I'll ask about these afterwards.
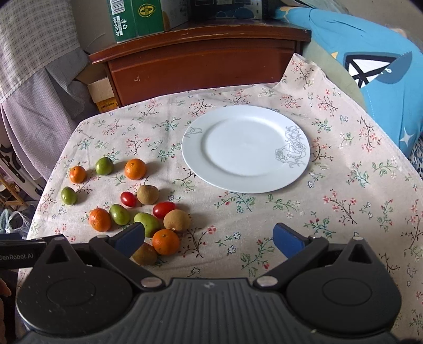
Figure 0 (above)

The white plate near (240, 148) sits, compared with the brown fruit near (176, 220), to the right in the photo.
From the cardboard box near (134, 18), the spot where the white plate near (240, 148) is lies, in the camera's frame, 198mm to the right, 271mm down and 32mm forward.
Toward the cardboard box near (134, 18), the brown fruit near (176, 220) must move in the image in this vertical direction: up.
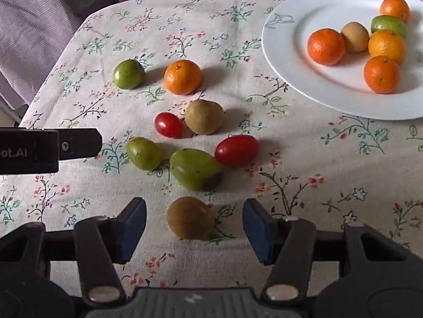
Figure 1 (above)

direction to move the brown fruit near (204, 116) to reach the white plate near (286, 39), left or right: right
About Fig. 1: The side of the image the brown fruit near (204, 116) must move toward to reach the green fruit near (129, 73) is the left.
